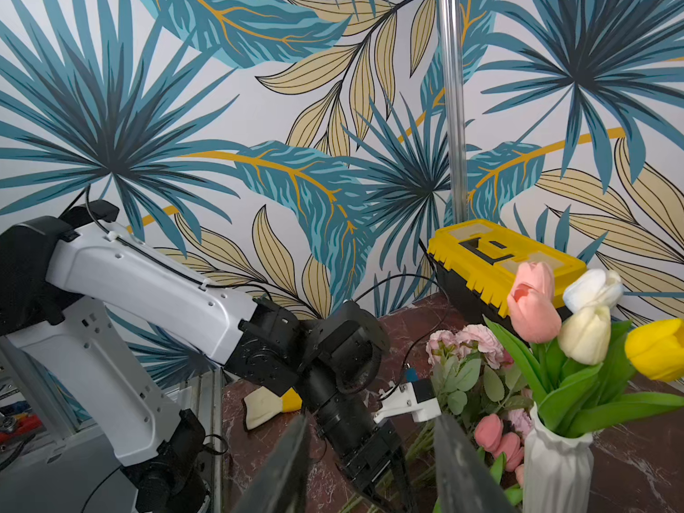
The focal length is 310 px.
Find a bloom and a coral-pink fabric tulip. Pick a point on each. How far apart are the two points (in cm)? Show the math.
Bloom: pixel (583, 335), depth ≈ 22.7 cm
Coral-pink fabric tulip: pixel (535, 319), depth ≈ 22.6 cm
Difference across the image ≈ 3.8 cm
Depth difference = 22.7 − 22.6 = 0.1 cm
Distance = √(difference across the image² + depth difference²) = √(3.8² + 0.1²) = 3.8 cm
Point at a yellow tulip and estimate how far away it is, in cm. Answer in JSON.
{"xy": [668, 345], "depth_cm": 19.2}
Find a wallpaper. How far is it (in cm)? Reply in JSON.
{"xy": [596, 159], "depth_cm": 55.4}
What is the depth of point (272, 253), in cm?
72.0
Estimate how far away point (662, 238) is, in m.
0.497
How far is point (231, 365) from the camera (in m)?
0.322
